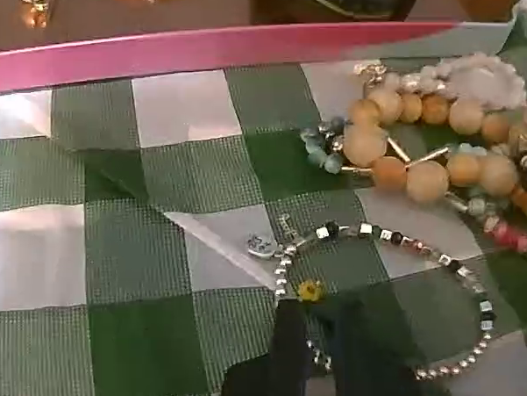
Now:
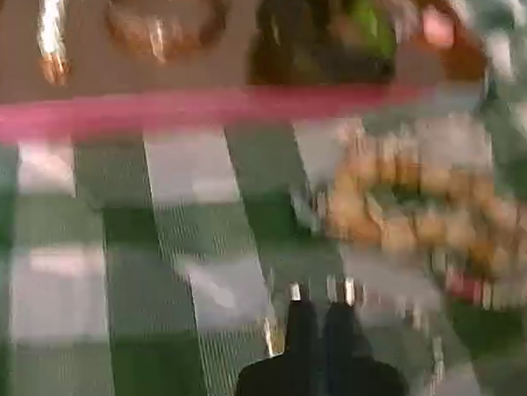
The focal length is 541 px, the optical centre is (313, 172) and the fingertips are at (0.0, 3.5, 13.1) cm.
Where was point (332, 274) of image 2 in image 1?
[350, 223]
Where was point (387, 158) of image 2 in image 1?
[409, 95]
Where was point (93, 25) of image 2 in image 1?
out of view
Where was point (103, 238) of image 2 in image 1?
[82, 187]
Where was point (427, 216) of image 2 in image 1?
[460, 153]
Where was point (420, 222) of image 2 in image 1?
[452, 159]
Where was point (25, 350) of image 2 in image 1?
out of view
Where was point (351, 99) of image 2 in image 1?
[365, 34]
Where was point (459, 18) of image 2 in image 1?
out of view
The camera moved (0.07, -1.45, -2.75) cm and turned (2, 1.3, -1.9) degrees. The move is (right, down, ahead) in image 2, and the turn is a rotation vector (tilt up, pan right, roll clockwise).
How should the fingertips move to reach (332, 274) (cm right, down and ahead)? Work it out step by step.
Same point in image 1: (350, 223)
Lens distortion: small
Without the rotation = (350, 223) rotated by (-2, -1.3, 1.9) degrees = (336, 243)
Shift in y = 243 - 274 = -31 px
Pixels from centre = 243 - 172 = 71 px
Depth = (focal length * move down - pixels from centre * move ahead) / shift = (541 * (-1.45) - 71 * (-2.75)) / (-31) = (-784.45 - (-195.25)) / (-31) = -589.2 / (-31) = 19.0 cm
Right of the camera = (x - centre x) * depth / focal length = (332 - 313) * 19.0 / 541 = 0.7 cm
Down from the camera = (y - centre y) * depth / focal length = (274 - 172) * 19.0 / 541 = 3.6 cm
Offset = (right, down, depth) - fingertips = (0.7, 3.6, 19.0) - (0.0, 3.5, 13.1) = (0.7, 0.1, 5.9) cm
Is that point where the fingertips would close? no
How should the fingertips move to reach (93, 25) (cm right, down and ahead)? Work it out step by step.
Same point in image 1: out of view, so can't triangulate
Depth ≈ 24.2 cm
Right of the camera ≈ -10.7 cm
Down from the camera ≈ -7.2 cm
Offset = (right, down, depth) - fingertips = (-10.7, -7.2, 24.2) - (0.0, 3.5, 13.1) = (-10.7, -10.7, 11.1) cm
Is that point where the fingertips would close? no
